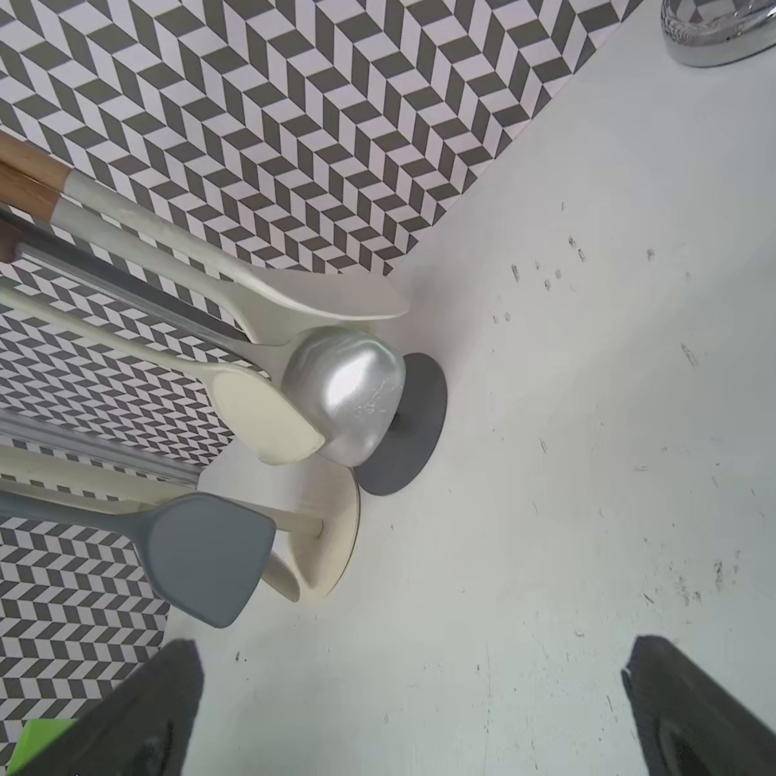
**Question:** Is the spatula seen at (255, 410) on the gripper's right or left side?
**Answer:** left

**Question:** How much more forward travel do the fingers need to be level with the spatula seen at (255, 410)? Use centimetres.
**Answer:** 21

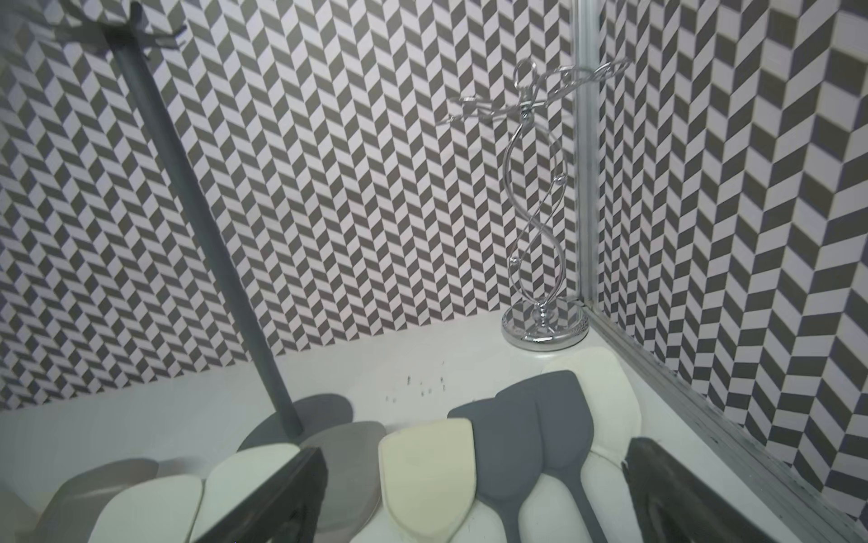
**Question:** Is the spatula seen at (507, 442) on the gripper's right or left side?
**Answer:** right

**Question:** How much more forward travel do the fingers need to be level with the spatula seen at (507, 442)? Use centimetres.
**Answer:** 13

